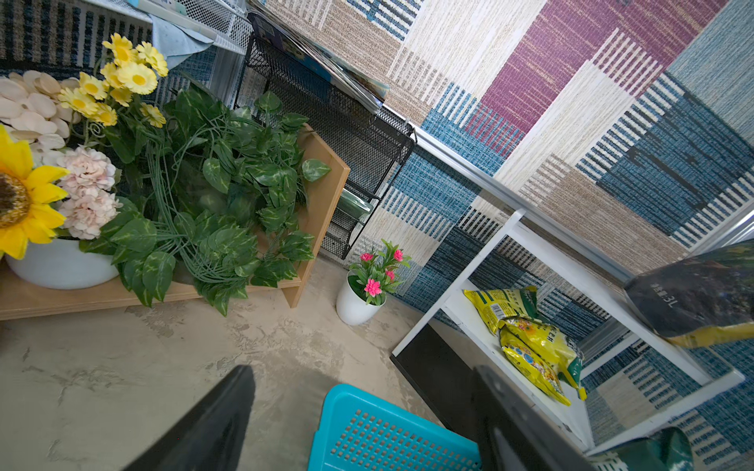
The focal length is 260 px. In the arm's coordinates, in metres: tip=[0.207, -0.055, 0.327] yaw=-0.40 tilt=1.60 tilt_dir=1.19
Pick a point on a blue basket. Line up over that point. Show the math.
Blue basket: pixel (370, 435)
Where the gripper would land: below the image
Error right in the image ≈ 0.152 m
Error up in the image ≈ 0.140 m
Image right, in the arm's axes = (cos(yaw), sin(yaw)) = (cos(-0.40), sin(-0.40)) = (0.921, -0.389)
Image up, in the arm's axes = (-sin(yaw), cos(yaw)) = (0.389, 0.921)
Move = error right * image right + error up * image up = 0.152 * (0.921, -0.389) + 0.140 * (0.389, 0.921) = (0.194, 0.070) m
Goal = tip + move = (0.207, -0.055) + (0.194, 0.070) = (0.401, 0.015) m
Distance to move = sqrt(0.194^2 + 0.070^2) = 0.206 m
Lined up before the move (within 0.02 m)? 0.206 >= 0.02, so no
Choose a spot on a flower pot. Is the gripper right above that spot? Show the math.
Flower pot: pixel (56, 265)
Where the gripper would land: below the image
Error right in the image ≈ -0.249 m
Error up in the image ≈ 0.170 m
Image right, in the arm's axes = (cos(yaw), sin(yaw)) = (cos(-0.40), sin(-0.40)) = (0.921, -0.389)
Image up, in the arm's axes = (-sin(yaw), cos(yaw)) = (0.389, 0.921)
Move = error right * image right + error up * image up = -0.249 * (0.921, -0.389) + 0.170 * (0.389, 0.921) = (-0.163, 0.253) m
Goal = tip + move = (0.207, -0.055) + (-0.163, 0.253) = (0.044, 0.198) m
Distance to move = sqrt((-0.163)^2 + 0.253^2) = 0.301 m
Lined up (within 0.02 m)? 0.301 >= 0.02, so no
